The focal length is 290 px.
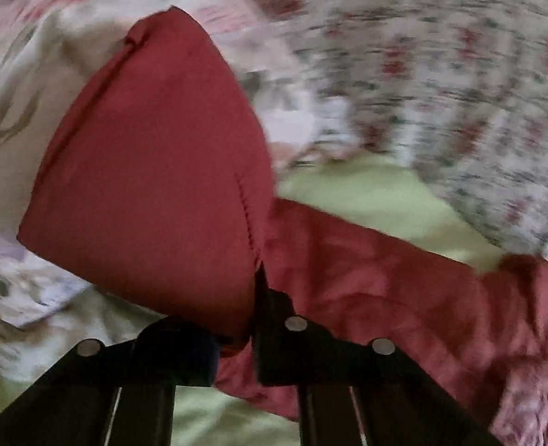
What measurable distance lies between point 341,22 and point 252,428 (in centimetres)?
44.2

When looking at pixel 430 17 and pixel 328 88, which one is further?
pixel 328 88

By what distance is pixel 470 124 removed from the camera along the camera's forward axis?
0.316 meters

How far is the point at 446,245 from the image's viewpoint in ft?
1.133

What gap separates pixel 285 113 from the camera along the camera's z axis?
0.969 ft

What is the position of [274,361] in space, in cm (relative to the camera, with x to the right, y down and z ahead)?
(0.1, 3.9, 7.4)

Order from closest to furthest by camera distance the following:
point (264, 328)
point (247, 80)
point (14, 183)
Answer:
point (264, 328) < point (14, 183) < point (247, 80)

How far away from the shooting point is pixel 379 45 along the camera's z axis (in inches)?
12.16

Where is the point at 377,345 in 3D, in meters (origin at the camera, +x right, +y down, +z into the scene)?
(0.030, 0.035, 0.072)

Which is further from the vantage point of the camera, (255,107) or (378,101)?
(378,101)

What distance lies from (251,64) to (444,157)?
0.300 metres

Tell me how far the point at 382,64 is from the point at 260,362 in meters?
0.381

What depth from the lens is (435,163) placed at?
37.1 centimetres

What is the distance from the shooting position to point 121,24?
138mm

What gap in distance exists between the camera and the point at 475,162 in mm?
342

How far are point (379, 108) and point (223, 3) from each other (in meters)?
0.247

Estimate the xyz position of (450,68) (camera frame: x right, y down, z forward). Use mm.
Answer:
(245, -192, 287)

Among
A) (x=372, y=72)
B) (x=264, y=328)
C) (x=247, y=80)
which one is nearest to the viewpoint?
(x=264, y=328)

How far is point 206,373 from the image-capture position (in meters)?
0.068

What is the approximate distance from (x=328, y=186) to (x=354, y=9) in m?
0.241

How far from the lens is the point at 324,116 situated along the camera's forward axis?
0.391m

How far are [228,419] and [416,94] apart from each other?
0.411 m

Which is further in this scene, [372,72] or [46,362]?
[372,72]
